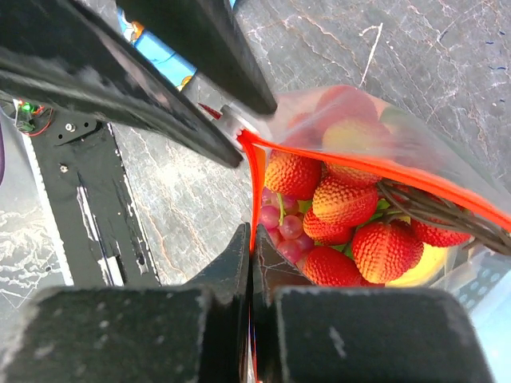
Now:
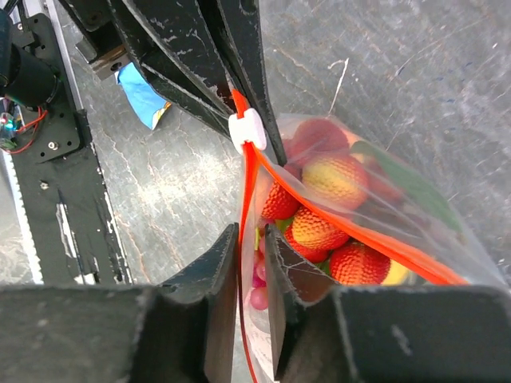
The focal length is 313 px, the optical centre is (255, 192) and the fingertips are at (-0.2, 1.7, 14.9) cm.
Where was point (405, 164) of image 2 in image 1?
[443, 138]
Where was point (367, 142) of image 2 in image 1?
[399, 111]
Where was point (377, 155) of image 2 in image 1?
[409, 124]
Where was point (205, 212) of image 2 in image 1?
[227, 195]
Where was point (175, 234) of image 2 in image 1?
[196, 217]
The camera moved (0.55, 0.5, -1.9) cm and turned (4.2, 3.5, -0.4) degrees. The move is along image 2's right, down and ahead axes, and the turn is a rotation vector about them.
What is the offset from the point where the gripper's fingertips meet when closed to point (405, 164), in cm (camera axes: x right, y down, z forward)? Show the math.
Same point in image 1: (443, 138)
Lens distortion: too large to triangulate
Estimated depth ≈ 34.3 cm
Right of the camera ≈ 16.6 cm
Down from the camera ≈ -3.1 cm
From the fingertips = (right, down, depth) - fingertips = (16.6, -3.1, 34.3) - (-0.2, 1.7, 14.9) = (16.8, -4.8, 19.4) cm
Between the fingers? no
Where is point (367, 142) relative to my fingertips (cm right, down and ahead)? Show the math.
Same point in image 1: (399, 111)
Lens distortion: small
Corrected for the turn = (399, 111) rotated by (-4.2, -3.5, 0.4) degrees = (375, 138)
Parallax in x = 375 - 367 = 8 px, too small to triangulate
Estimated depth ≈ 34.9 cm
Right of the camera = (x - centre x) * depth / focal length = (367 - 255) * 34.9 / 313 = 12.5 cm
Down from the camera = (y - centre y) * depth / focal length = (142 - 192) * 34.9 / 313 = -5.6 cm
From the fingertips = (right, down, depth) - fingertips = (12.5, -5.6, 34.9) - (-0.2, 1.7, 14.9) = (12.7, -7.3, 20.0) cm
Between the fingers? no
